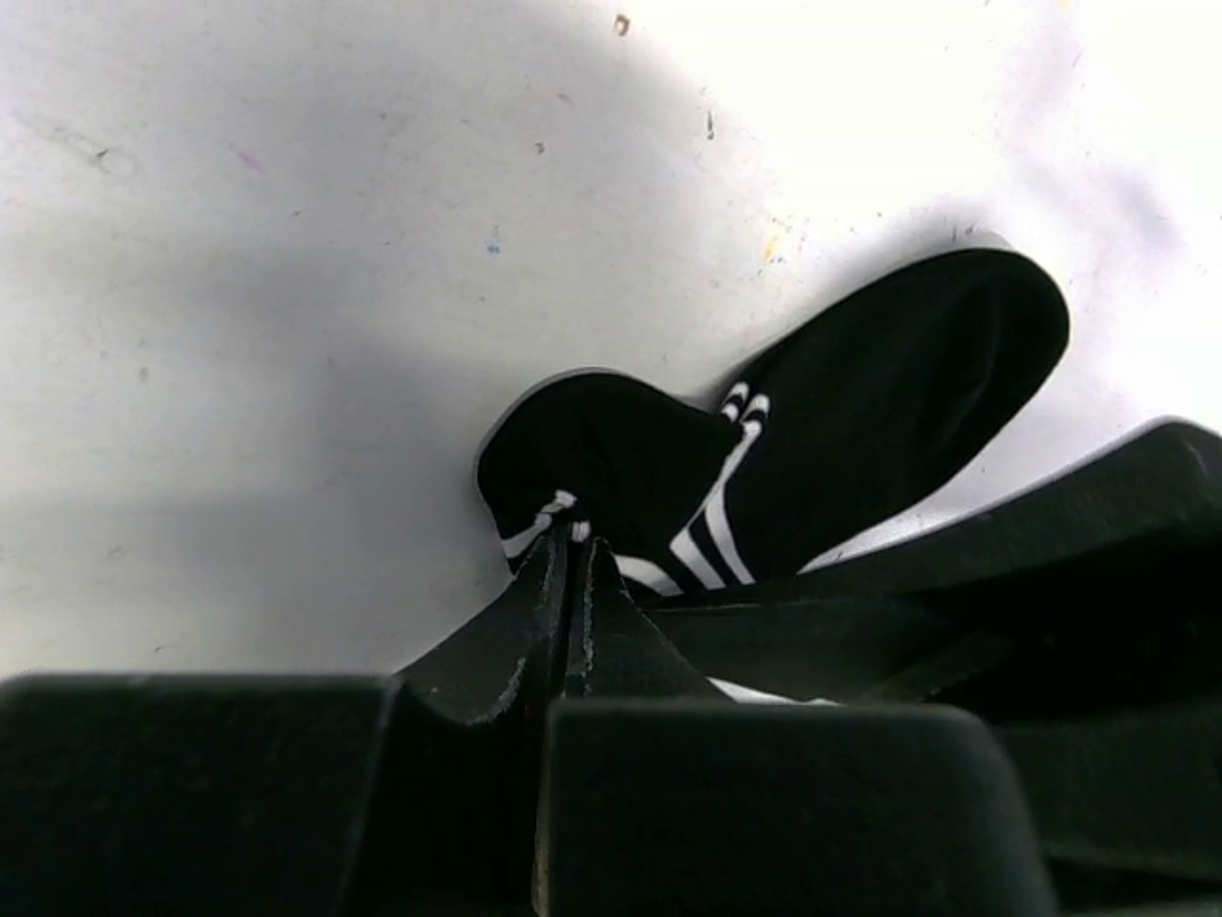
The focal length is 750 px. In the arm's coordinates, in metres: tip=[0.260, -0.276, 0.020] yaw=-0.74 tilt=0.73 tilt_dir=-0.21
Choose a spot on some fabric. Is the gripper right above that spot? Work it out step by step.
Fabric: at (867, 405)
Spot straight below the gripper: (557, 533)
Gap right in the image ≈ 0.092 m
Gap up in the image ≈ 0.006 m
Image right, in the arm's axes = (cos(yaw), sin(yaw)) = (cos(-0.74), sin(-0.74)) = (0.738, -0.674)
Image up, in the arm's axes = (-sin(yaw), cos(yaw)) = (0.674, 0.738)
Move = gap right · image right + gap up · image up = 0.092 · (0.738, -0.674) + 0.006 · (0.674, 0.738) = (0.072, -0.058) m
Goal = tip + move = (0.260, -0.276) + (0.072, -0.058) = (0.332, -0.334) m
Distance to move = √(0.072² + (-0.058)²) = 0.092 m
Lined up (within 0.02 m)? 0.092 ≥ 0.02, so no
